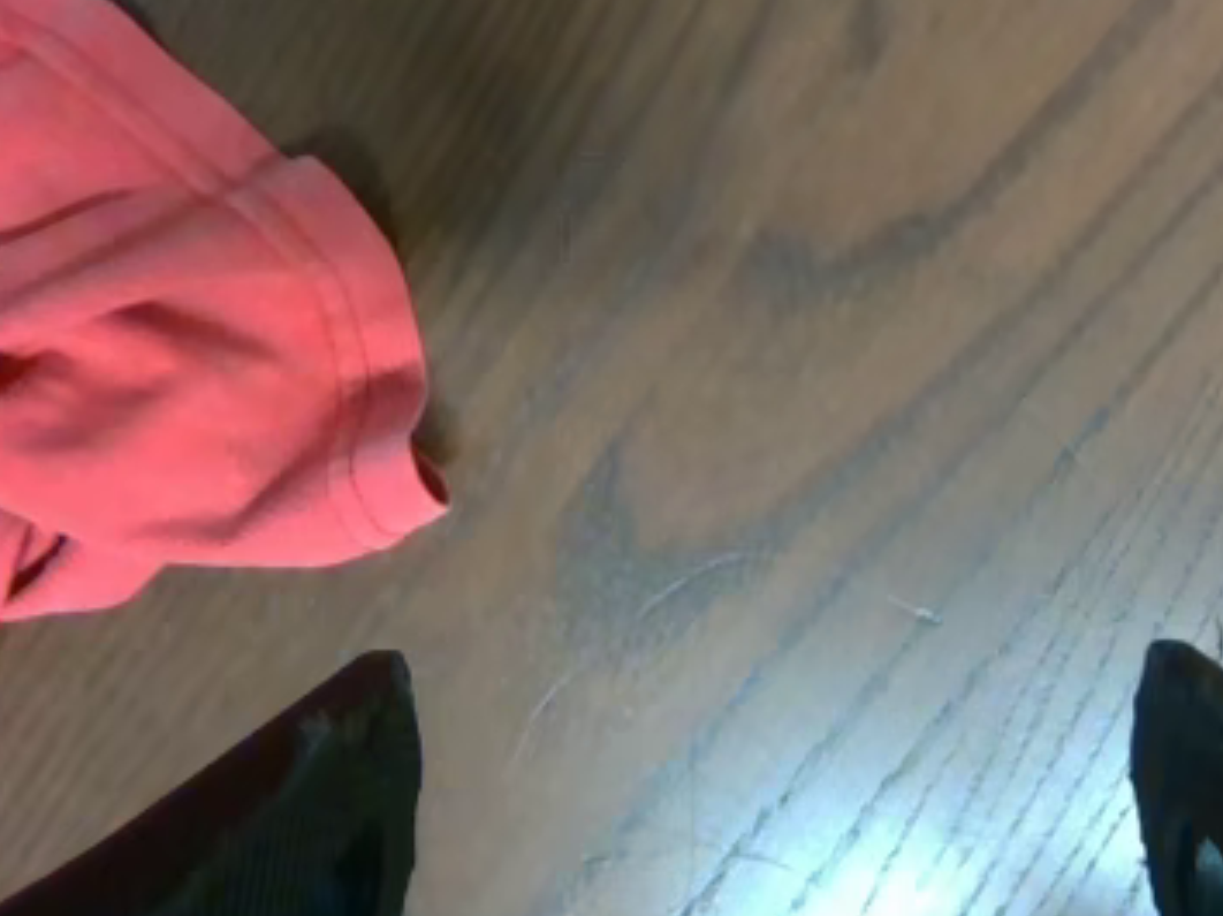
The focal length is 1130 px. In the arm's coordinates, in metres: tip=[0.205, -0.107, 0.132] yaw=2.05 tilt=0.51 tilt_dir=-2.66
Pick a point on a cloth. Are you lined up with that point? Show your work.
Cloth: pixel (53, 361)
Spot straight below the gripper: (771, 545)
Error right in the image ~ -0.145 m
Error up in the image ~ 0.037 m
Image right, in the arm's axes = (cos(yaw), sin(yaw)) = (cos(2.05), sin(2.05)) = (-0.461, 0.887)
Image up, in the arm's axes = (-sin(yaw), cos(yaw)) = (-0.887, -0.461)
Move = error right * image right + error up * image up = -0.145 * (-0.461, 0.887) + 0.037 * (-0.887, -0.461) = (0.034, -0.146) m
Goal = tip + move = (0.205, -0.107) + (0.034, -0.146) = (0.239, -0.253) m
Length of the move = sqrt(0.034**2 + (-0.146)**2) = 0.150 m
Lined up (within 0.02 m)? 0.150 >= 0.02, so no
